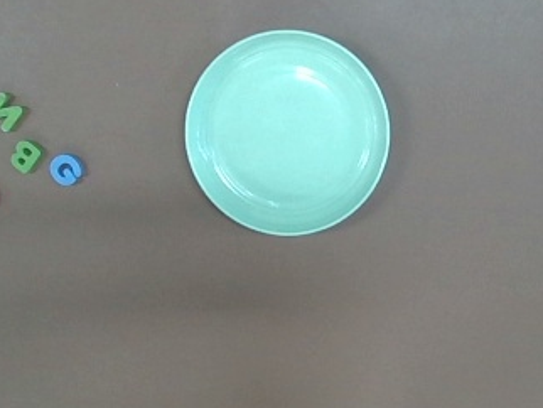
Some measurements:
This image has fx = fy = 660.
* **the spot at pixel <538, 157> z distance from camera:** 635 millimeters
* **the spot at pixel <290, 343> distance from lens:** 702 millimeters
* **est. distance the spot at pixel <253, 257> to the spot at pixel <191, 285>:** 75 millimeters
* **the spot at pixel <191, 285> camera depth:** 700 millimeters
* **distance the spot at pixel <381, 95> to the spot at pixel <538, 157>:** 168 millimeters
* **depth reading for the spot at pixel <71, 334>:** 728 millimeters
